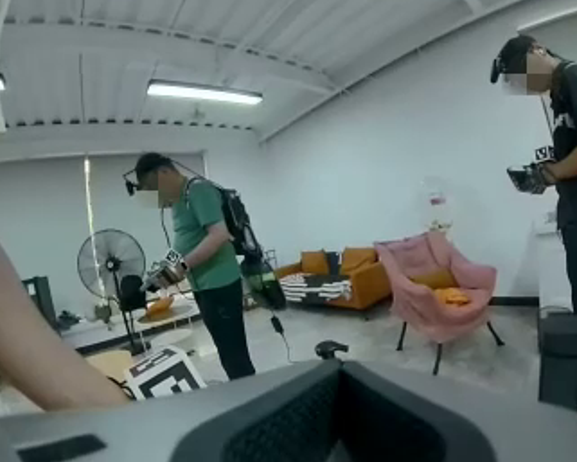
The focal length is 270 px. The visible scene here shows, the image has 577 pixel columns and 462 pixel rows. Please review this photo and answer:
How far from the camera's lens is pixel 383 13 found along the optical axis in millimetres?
2006

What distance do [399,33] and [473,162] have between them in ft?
5.229

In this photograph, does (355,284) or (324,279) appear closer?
(355,284)

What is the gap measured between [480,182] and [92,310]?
487.7cm

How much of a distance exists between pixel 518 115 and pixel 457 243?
4.440 feet

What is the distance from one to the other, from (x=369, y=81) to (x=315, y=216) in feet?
6.626

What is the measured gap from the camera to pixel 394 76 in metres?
2.631

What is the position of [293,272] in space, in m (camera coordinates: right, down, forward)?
(0.078, 0.661, 4.309)

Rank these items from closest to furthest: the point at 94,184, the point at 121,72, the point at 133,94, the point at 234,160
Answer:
the point at 121,72, the point at 133,94, the point at 94,184, the point at 234,160

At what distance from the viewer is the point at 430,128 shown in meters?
2.410

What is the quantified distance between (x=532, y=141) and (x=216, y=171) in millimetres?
4307

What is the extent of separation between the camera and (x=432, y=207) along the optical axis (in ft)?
7.295

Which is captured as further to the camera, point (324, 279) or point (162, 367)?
point (324, 279)

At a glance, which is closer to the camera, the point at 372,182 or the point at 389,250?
the point at 389,250

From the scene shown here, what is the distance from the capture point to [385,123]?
283.1 centimetres

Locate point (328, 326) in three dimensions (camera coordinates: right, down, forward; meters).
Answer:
(0.400, 1.017, 2.761)

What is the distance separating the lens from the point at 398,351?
1902mm

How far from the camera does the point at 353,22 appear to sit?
214.3 cm

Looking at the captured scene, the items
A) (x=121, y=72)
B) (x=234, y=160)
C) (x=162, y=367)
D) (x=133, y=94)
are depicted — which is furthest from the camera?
(x=234, y=160)

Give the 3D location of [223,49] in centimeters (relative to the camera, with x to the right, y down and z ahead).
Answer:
(-68.9, -175.9, 236.5)

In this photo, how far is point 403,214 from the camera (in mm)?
2823

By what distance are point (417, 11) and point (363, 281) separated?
9.227ft

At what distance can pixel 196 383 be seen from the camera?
9.90 inches
